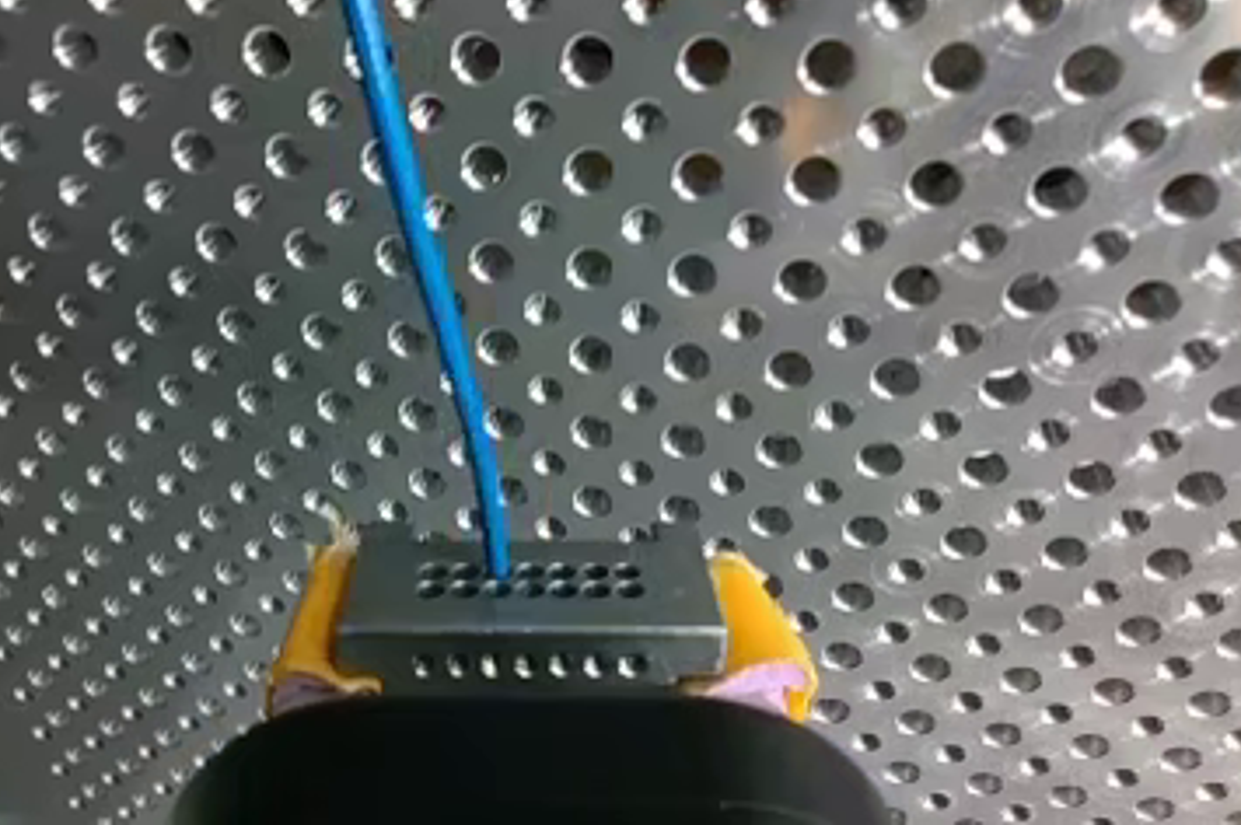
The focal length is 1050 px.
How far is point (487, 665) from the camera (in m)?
0.11
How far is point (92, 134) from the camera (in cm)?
21.6
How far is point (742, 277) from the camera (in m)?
0.20
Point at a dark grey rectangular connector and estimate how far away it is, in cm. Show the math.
Pixel: (599, 620)
Endpoints: (344, 608), (718, 608)
Size in the image = 718 - 344 = 374 px
Physical size: about 3.8 cm
Distance = focal length * physical size / size in the image = 1050 * 3.8 / 374 = 10.7 cm
